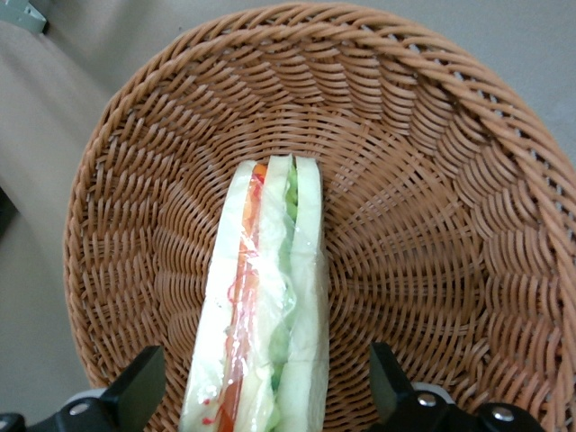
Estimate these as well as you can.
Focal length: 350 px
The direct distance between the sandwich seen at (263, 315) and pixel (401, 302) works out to 98 mm.
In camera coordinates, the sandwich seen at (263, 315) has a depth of 137 mm.
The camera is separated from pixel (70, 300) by 230 mm.
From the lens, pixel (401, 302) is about 200 mm away.
